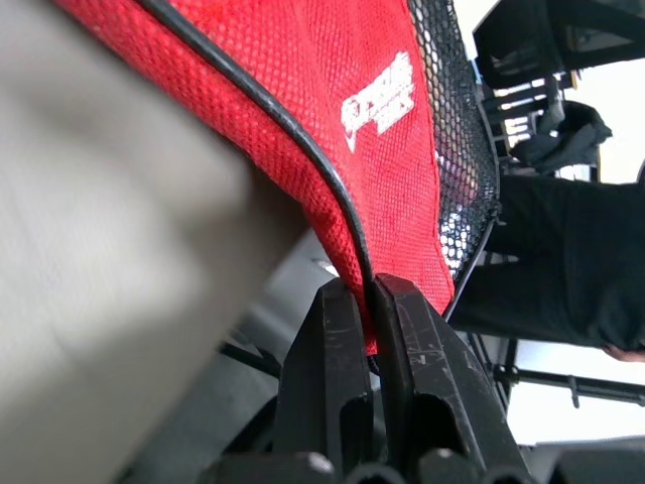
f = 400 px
Which one is deeper in the image, the spot at 246,88 or the spot at 430,130? Reply in plain English.

The farther one is the spot at 430,130.

So how far is the spot at 107,339 from the spot at 60,307 (centimeters)? Reply in plain English.

Straight line: 1 cm.

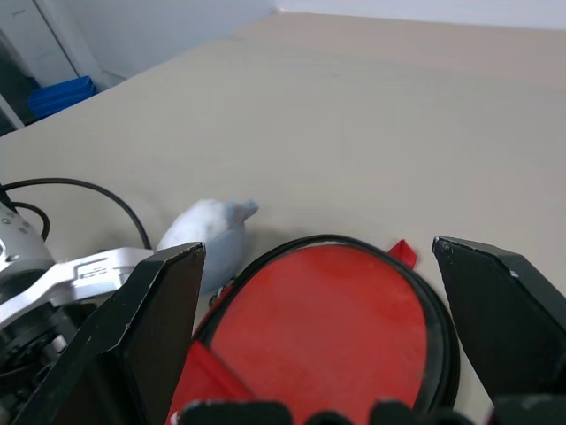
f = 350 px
Which one is deeper in the image, the spot at 492,372 or the spot at 29,380? Reply in plain English.

The farther one is the spot at 29,380.

So how far is the spot at 210,332 from the spot at 492,372 (centimeters)? Reply in plain English.

Straight line: 22 cm.

